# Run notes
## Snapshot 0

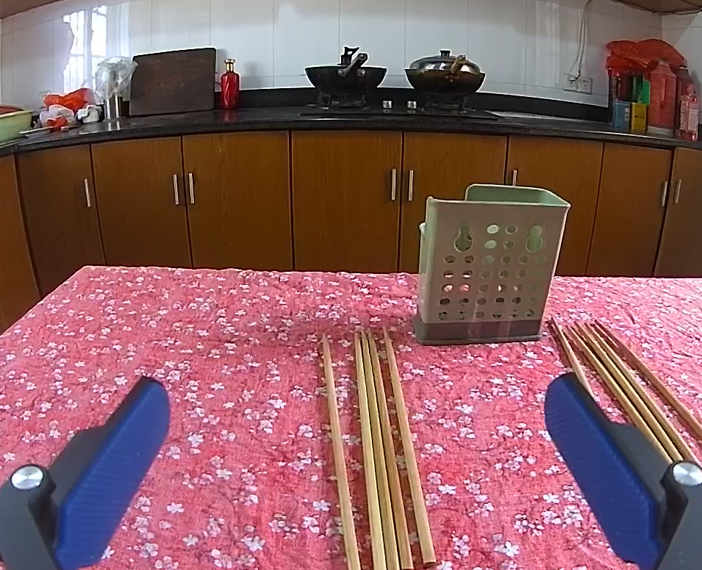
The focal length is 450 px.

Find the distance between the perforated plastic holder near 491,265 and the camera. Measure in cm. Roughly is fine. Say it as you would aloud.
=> forty centimetres
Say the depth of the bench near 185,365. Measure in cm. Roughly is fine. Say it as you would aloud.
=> thirty-nine centimetres
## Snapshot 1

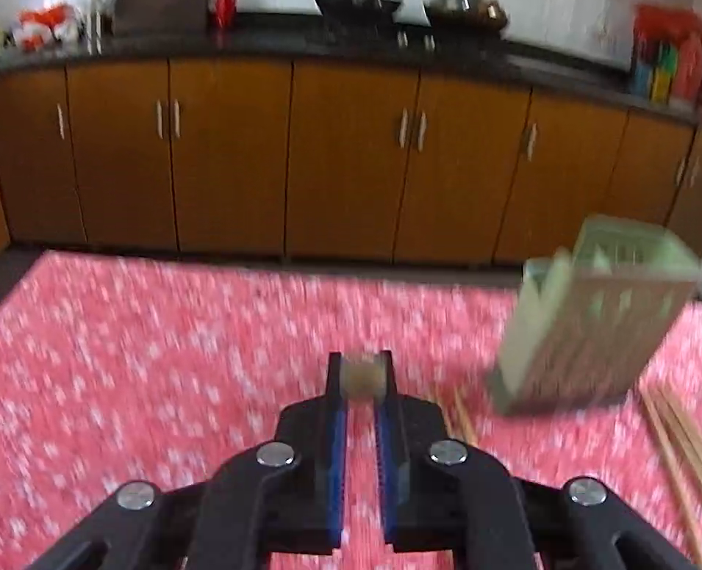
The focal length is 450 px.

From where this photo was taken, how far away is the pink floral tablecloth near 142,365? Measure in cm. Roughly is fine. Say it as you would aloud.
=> thirty-three centimetres
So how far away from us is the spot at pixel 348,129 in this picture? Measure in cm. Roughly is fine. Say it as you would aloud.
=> one hundred thirty-two centimetres
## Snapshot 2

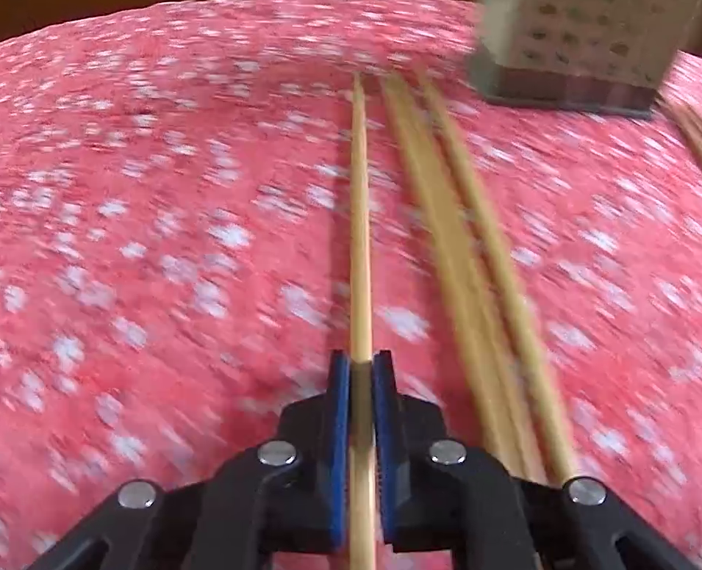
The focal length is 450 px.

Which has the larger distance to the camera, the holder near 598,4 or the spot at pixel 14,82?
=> the spot at pixel 14,82
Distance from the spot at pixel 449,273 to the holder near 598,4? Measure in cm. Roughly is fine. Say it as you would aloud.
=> sixteen centimetres
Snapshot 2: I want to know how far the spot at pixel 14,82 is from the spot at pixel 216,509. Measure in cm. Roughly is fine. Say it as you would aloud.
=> thirty-three centimetres
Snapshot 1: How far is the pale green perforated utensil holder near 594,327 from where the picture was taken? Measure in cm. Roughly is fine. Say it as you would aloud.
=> twenty-seven centimetres
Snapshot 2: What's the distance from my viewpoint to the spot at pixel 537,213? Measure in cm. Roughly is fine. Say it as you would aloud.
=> seventeen centimetres
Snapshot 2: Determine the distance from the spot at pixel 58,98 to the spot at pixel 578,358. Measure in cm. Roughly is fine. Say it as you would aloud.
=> thirty centimetres
